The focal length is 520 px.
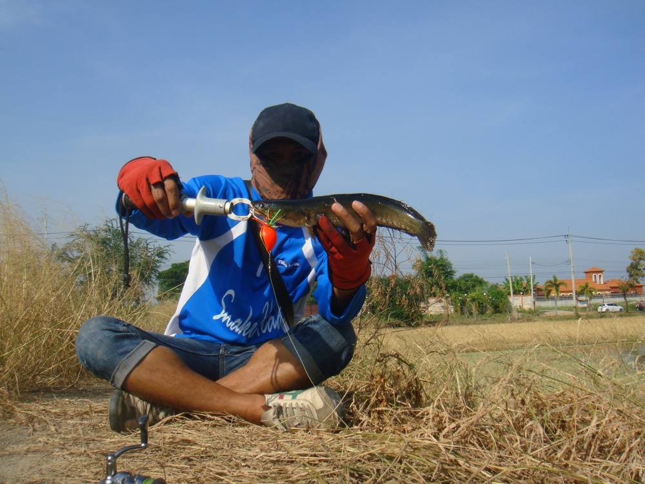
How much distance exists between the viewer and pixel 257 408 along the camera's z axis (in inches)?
90.7

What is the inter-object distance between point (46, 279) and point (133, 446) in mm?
3375

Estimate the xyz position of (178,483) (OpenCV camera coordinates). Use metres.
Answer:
(-0.43, 0.71, 1.53)

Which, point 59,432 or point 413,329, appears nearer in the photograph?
point 59,432

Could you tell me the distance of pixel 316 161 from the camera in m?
3.07

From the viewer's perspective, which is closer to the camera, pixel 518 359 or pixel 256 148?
pixel 518 359

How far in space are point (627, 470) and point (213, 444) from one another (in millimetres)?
1369

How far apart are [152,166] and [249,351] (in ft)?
3.80

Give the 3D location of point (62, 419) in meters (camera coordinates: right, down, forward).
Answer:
(-1.28, 0.87, 2.54)

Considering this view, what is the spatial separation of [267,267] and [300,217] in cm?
62

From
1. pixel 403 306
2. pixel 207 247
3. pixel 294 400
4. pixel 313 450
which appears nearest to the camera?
pixel 313 450

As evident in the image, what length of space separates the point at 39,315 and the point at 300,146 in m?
2.30

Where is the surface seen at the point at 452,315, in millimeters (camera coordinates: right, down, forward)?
(1336, 759, 5301)

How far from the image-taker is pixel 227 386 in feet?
8.40

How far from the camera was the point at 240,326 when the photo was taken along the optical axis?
2834mm

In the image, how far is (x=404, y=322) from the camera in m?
4.25

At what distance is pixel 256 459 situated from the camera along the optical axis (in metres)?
1.71

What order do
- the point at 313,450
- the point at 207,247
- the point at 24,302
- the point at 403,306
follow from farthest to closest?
the point at 403,306 → the point at 24,302 → the point at 207,247 → the point at 313,450

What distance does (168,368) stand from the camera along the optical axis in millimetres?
2355

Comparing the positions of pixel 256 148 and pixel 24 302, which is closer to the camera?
pixel 256 148

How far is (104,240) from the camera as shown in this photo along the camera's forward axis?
642 centimetres

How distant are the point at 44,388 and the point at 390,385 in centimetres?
244

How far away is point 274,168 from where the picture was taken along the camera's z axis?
3039 mm
